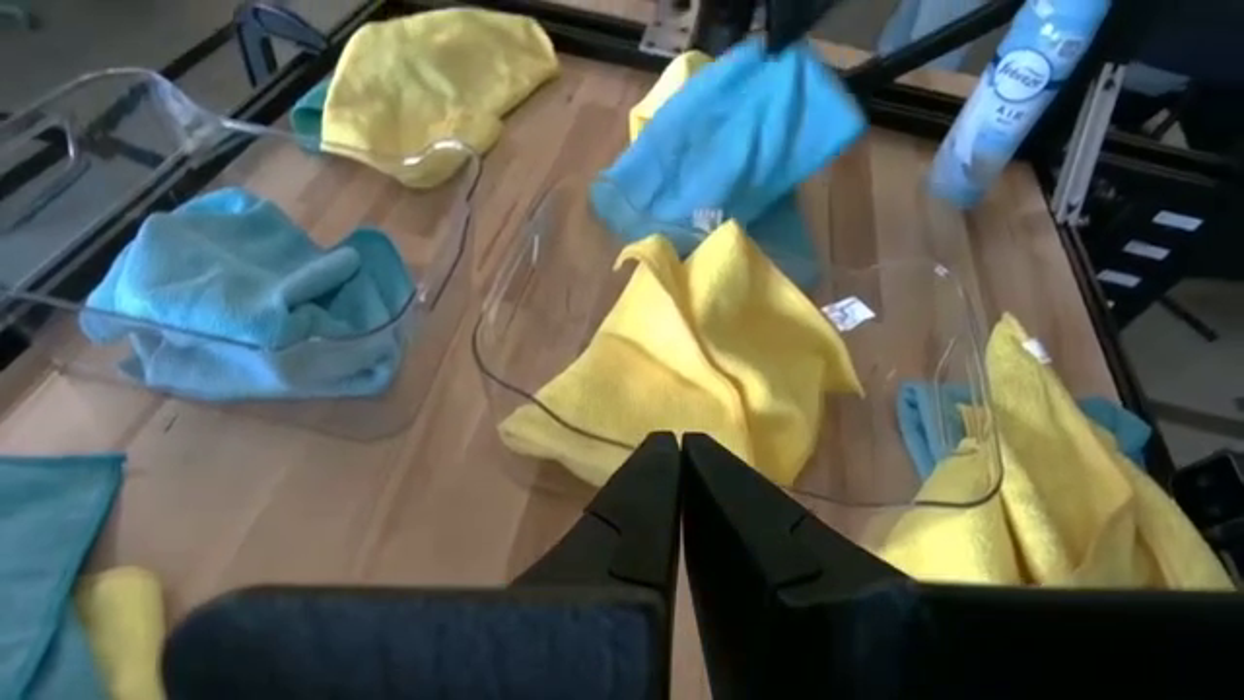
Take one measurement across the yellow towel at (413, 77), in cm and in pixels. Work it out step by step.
True size ≈ 15.1 cm
Endpoints: (344, 47), (501, 116)
Size in the image = √((501 - 344)² + (116 - 47)²) = 171 px
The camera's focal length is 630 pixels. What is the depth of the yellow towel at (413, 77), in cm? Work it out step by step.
Depth = focal length · true size / size in the image = 630 · 15.1 / 171 = 55.6 cm
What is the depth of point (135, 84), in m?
0.382
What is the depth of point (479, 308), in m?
0.444
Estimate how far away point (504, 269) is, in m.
0.470
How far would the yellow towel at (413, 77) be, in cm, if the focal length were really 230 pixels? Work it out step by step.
Depth = focal length · true size / size in the image = 230 · 15.1 / 171 = 20.3 cm
